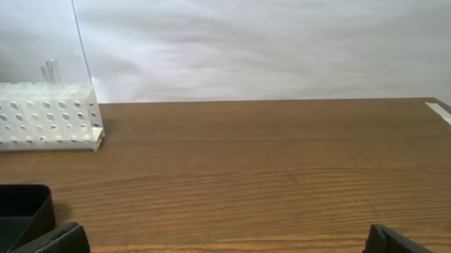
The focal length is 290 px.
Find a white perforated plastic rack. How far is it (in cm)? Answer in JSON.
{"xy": [21, 115], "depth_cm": 42.5}
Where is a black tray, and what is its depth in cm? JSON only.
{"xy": [13, 207], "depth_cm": 33.2}
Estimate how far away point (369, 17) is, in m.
0.552
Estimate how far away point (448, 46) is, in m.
0.595
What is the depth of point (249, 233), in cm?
32.0
